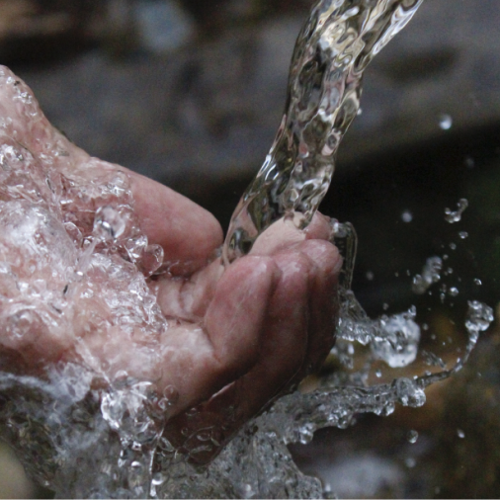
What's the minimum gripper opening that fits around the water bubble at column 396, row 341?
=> About 17 millimetres.
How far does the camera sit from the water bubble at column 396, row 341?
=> The water bubble at column 396, row 341 sits about 437 millimetres away.
